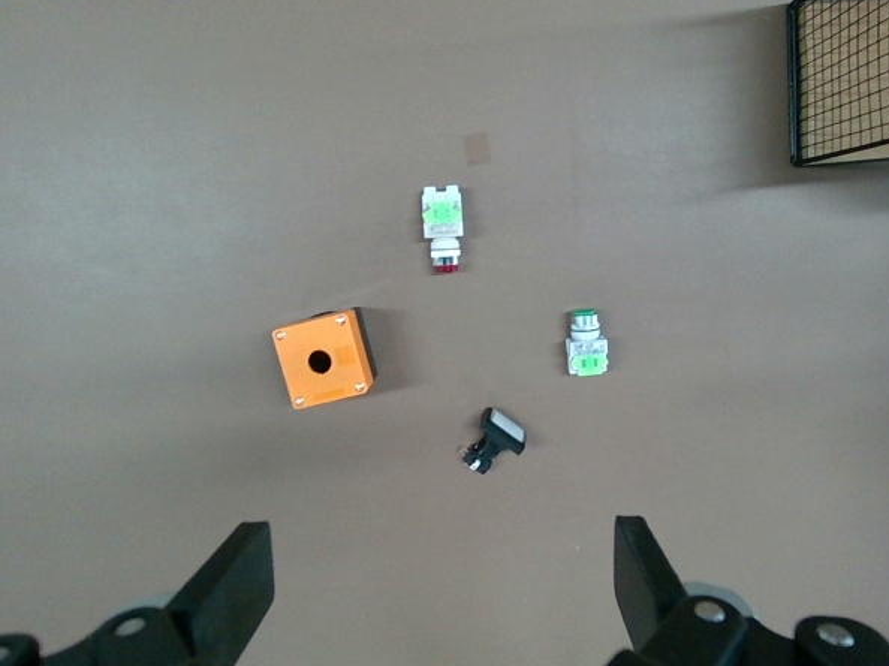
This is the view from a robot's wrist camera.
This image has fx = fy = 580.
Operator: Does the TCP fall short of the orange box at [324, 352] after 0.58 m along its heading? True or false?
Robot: False.
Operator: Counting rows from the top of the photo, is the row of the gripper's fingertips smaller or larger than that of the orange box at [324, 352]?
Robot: Larger.
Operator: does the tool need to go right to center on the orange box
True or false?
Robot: False.
